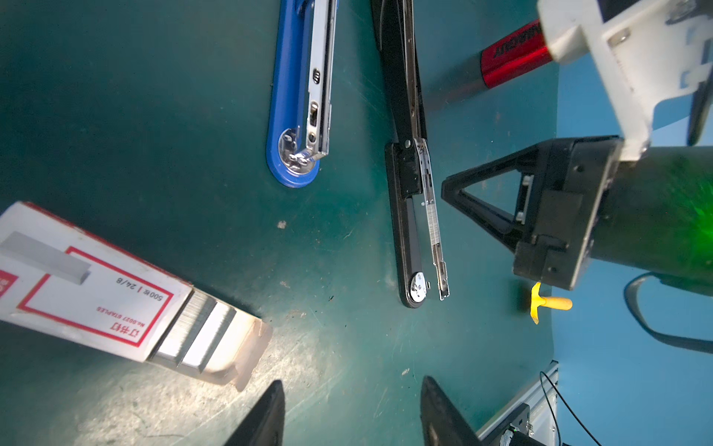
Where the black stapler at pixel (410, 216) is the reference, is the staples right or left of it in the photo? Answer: Left
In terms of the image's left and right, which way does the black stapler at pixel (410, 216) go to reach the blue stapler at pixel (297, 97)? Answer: Left
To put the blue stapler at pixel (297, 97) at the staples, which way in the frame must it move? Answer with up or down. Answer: Down
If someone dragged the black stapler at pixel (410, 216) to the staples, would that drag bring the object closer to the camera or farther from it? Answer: Closer
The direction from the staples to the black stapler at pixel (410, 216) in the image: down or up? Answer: Up
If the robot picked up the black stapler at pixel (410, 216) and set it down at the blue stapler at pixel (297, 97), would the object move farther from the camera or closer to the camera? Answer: Closer
